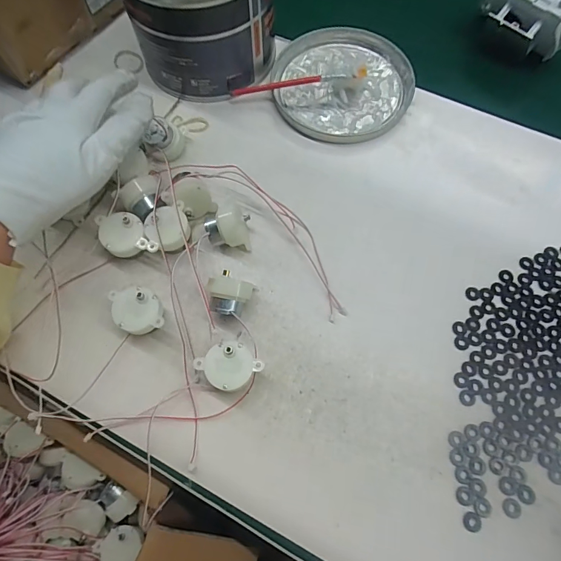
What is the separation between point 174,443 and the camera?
25.1 cm

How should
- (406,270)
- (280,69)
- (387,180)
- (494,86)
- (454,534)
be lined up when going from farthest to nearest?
(494,86) → (280,69) → (387,180) → (406,270) → (454,534)

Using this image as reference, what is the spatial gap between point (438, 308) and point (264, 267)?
0.442 ft

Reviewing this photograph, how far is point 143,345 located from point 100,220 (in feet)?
0.322

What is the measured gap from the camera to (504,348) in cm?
27.3

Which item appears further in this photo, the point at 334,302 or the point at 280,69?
the point at 280,69

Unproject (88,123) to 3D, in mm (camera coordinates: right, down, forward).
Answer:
(-137, -112, 271)

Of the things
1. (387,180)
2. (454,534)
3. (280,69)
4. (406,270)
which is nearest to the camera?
(454,534)

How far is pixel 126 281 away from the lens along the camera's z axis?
0.296 m

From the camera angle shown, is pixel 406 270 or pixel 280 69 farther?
pixel 280 69

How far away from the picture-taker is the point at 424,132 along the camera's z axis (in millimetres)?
342

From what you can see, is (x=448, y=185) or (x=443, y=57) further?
(x=443, y=57)

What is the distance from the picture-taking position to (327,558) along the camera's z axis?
0.754 ft

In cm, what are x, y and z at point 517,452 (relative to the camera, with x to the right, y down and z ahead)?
(15.4, 11.2, 24.8)

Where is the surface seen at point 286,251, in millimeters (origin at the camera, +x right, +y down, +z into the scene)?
(5, -23, 303)

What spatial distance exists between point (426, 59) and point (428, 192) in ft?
0.657

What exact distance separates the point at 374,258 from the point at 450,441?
0.451 feet

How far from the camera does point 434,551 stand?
0.752ft

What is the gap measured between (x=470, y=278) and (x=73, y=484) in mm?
367

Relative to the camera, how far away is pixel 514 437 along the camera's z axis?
0.252 metres

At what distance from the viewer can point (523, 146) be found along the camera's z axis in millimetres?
333

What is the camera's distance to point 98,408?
0.256 metres

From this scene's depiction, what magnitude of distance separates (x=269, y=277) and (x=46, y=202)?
156 millimetres
